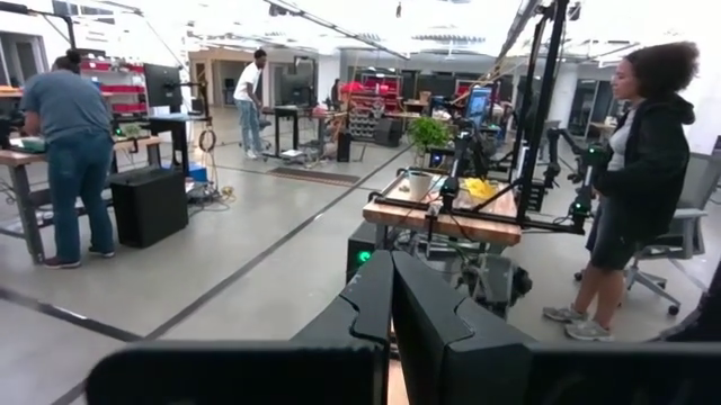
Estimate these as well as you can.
The z-distance from the camera to the point at (165, 387) is 0.04m.
The z-distance from the camera to the point at (682, 299) is 2.77m.
The z-distance from the camera to the point at (212, 300) is 2.41m.
